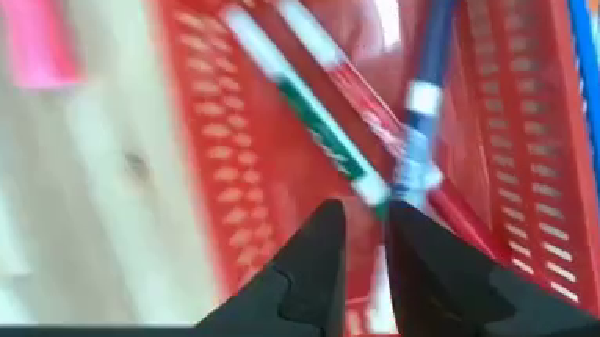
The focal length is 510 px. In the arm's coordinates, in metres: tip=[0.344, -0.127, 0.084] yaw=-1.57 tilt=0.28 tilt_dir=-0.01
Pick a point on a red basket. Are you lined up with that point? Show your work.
Red basket: pixel (353, 30)
Spot straight below the gripper: (343, 160)
Gap right in the picture ≈ 0.004 m
Gap up in the picture ≈ 0.049 m
Picture right, in the arm's axes = (cos(yaw), sin(yaw)) = (cos(-1.57), sin(-1.57)) = (0.001, -1.000)
Picture up, in the arm's axes = (-sin(yaw), cos(yaw)) = (1.000, 0.001)
Move = gap right · picture right + gap up · picture up = 0.004 · (0.001, -1.000) + 0.049 · (1.000, 0.001) = (0.049, -0.004) m
Target = tip + move = (0.344, -0.127) + (0.049, -0.004) = (0.393, -0.131) m
Distance to move = √(0.049² + (-0.004)²) = 0.049 m
Lined up (within 0.02 m)? 0.049 ≥ 0.02, so no
